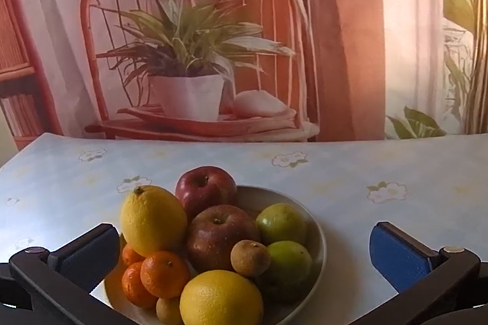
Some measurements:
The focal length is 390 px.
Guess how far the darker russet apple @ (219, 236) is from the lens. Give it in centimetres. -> 28.4 cm
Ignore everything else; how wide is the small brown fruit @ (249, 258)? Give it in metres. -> 0.029 m
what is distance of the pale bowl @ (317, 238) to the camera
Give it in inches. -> 12.4 in
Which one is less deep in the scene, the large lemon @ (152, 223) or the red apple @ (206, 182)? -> the large lemon
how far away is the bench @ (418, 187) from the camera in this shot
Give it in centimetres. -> 38.8 cm
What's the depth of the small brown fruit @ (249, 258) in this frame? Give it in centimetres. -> 25.9 cm
